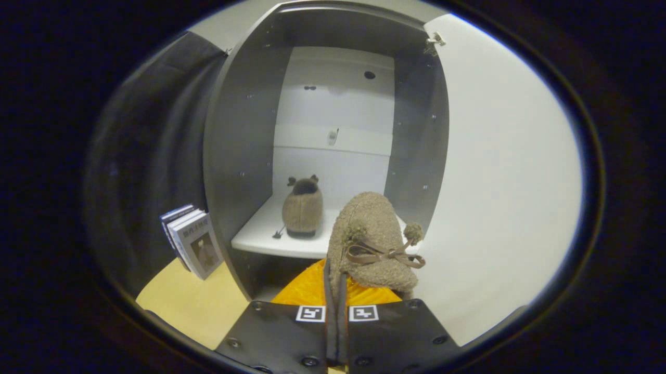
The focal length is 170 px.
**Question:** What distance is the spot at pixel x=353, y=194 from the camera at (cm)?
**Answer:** 52.4

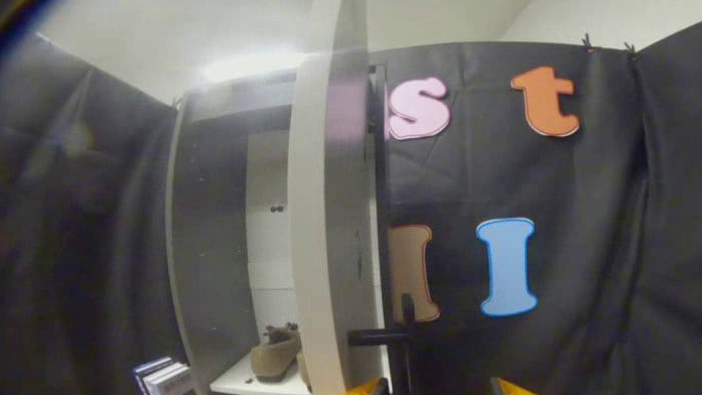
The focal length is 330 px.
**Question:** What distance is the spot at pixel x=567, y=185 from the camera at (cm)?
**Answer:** 75.3

